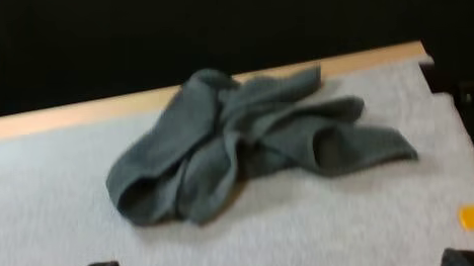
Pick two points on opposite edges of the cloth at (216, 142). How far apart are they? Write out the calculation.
True size ≈ 29.3 cm
Endpoints: (109, 175), (360, 98)
Size in pixels = sqrt((360 - 109)^2 + (175 - 98)^2) = 263 px
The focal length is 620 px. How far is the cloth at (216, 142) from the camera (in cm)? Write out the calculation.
Distance = focal length * true size / size in pixels = 620 * 29.3 / 263 = 69.1 cm
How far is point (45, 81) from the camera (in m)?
1.39
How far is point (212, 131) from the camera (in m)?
0.69
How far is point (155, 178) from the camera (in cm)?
65.4
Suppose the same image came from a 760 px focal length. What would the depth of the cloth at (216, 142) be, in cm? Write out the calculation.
Distance = focal length * true size / size in pixels = 760 * 29.3 / 263 = 84.7 cm
